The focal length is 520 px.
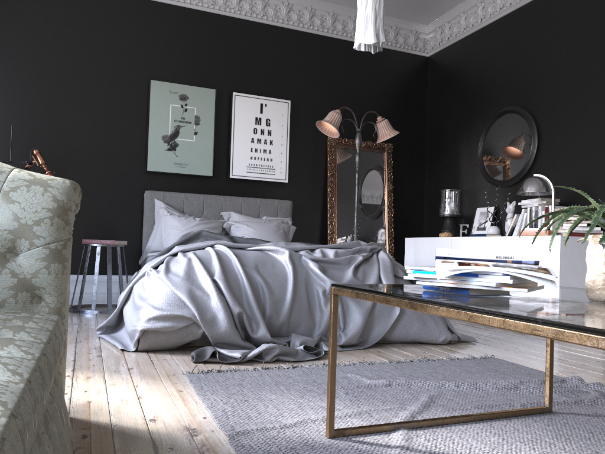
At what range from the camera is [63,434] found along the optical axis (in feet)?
4.88

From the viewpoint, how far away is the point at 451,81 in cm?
704

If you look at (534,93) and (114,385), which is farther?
(534,93)

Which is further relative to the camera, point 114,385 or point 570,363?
point 570,363

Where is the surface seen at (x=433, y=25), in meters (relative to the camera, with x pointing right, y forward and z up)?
(1.82, 7.29, 2.96)

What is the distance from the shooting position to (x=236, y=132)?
6409 mm

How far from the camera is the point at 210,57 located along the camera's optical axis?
6.35 meters

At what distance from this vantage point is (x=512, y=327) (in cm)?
110

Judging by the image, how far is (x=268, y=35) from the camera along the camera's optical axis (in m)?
6.63

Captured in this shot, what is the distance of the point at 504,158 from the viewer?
6041mm

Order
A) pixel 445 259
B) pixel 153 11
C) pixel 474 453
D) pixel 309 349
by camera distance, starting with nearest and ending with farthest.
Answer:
1. pixel 445 259
2. pixel 474 453
3. pixel 309 349
4. pixel 153 11

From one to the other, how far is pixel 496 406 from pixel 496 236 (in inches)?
132

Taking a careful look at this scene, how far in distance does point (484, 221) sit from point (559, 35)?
83.9 inches

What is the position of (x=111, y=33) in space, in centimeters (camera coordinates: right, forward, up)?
(-215, 592, 231)

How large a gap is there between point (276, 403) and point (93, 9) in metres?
5.31

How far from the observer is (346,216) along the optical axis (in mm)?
6904

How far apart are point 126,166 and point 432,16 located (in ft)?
14.8

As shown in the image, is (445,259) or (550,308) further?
(445,259)

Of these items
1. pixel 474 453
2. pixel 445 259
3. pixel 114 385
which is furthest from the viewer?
pixel 114 385

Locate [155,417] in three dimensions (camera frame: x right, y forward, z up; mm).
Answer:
(-586, 2081, -715)

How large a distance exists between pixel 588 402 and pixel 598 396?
6.6 inches

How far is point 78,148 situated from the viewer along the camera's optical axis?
5781 mm

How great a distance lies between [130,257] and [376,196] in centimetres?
328
